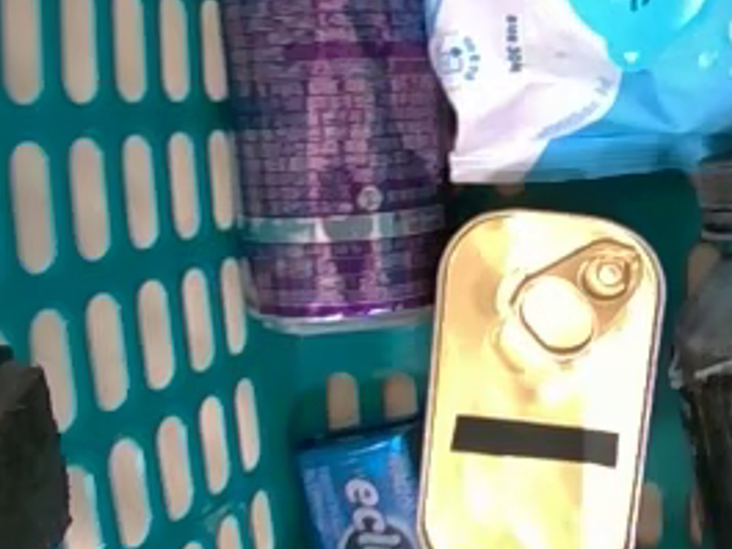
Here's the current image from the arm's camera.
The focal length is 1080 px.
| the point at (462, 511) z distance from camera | 28.2 cm |
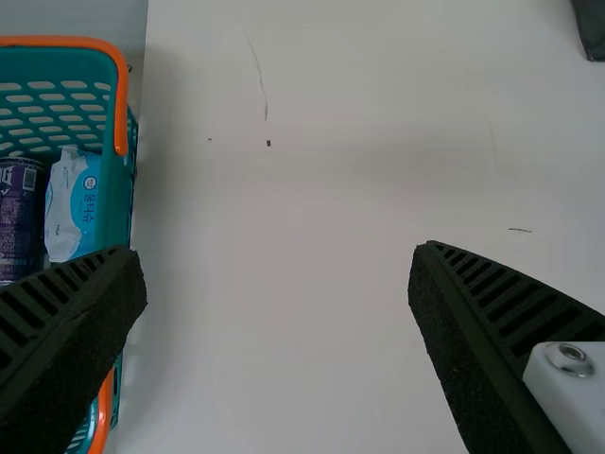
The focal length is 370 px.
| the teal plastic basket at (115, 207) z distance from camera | 29.1 cm |
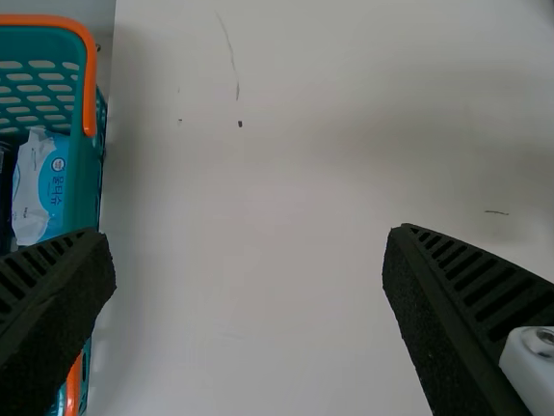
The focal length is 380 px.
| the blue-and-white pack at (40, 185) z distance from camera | 44.9 cm |
